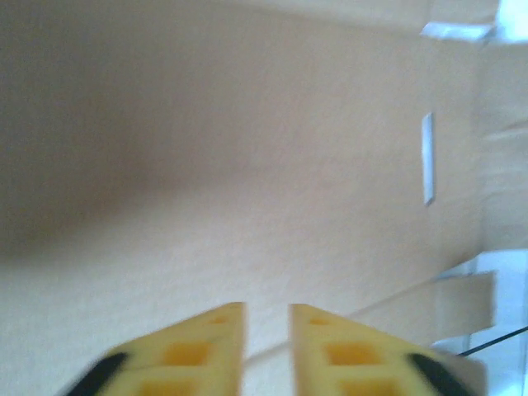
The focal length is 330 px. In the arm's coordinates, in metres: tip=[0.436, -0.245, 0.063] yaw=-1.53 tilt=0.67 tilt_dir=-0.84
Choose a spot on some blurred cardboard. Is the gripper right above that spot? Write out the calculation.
Blurred cardboard: at (247, 165)
Where the gripper would land: (201, 274)
Offset right in the picture ≈ 0.021 m
Offset up in the picture ≈ 0.047 m
Picture right, in the arm's axes = (cos(yaw), sin(yaw)) = (cos(-1.53), sin(-1.53)) = (0.041, -0.999)
Picture up, in the arm's axes = (-sin(yaw), cos(yaw)) = (0.999, 0.041)
Move = offset right × picture right + offset up × picture up = 0.021 × (0.041, -0.999) + 0.047 × (0.999, 0.041) = (0.048, -0.019) m
Target = tip + move = (0.436, -0.245) + (0.048, -0.019) = (0.484, -0.264) m
Distance to move = √(0.048² + (-0.019)²) = 0.052 m
Lined up (within 0.02 m)? 0.052 ≥ 0.02, so no
